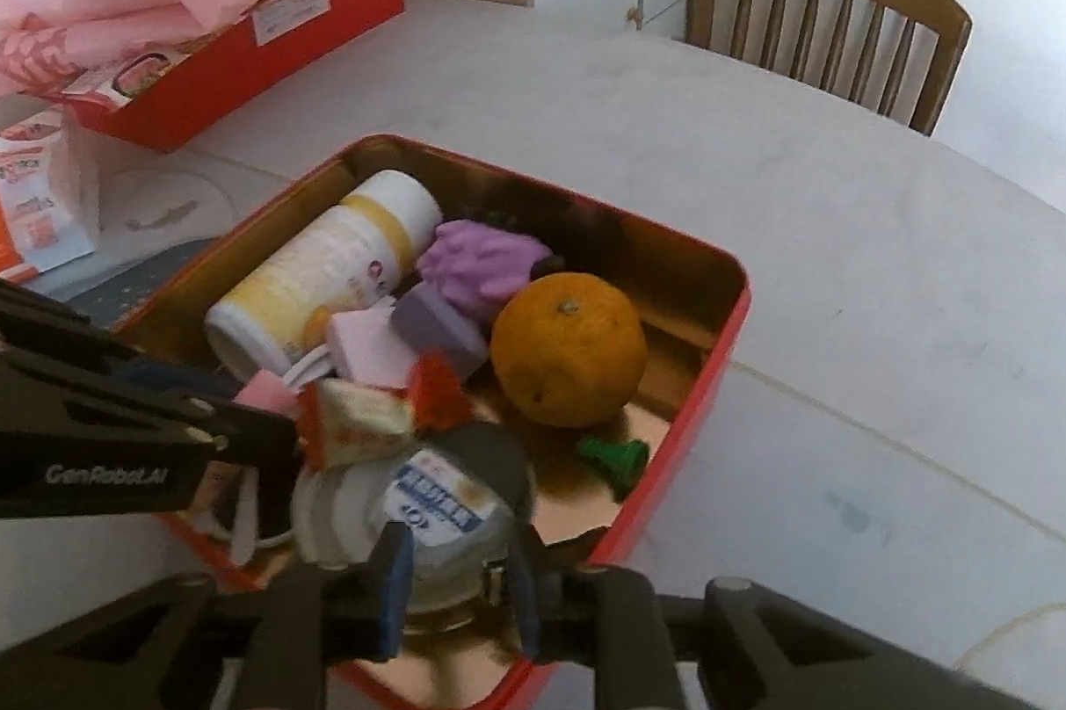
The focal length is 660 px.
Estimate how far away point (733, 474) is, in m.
0.23
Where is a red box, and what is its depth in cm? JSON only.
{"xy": [264, 50], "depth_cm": 43.8}
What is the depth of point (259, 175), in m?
0.38
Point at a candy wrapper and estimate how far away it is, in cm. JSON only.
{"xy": [361, 428], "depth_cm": 19.2}
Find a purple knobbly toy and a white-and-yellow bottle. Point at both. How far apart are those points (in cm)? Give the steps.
Purple knobbly toy: at (480, 257), depth ~ 23.9 cm
White-and-yellow bottle: at (326, 278), depth ~ 24.5 cm
Gap across the image ~ 5.9 cm
Depth gap = 24.5 - 23.9 = 0.6 cm
Total distance = sqrt(gap across the image**2 + depth gap**2) = sqrt(5.9**2 + 0.6**2) = 5.9 cm
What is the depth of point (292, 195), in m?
0.26
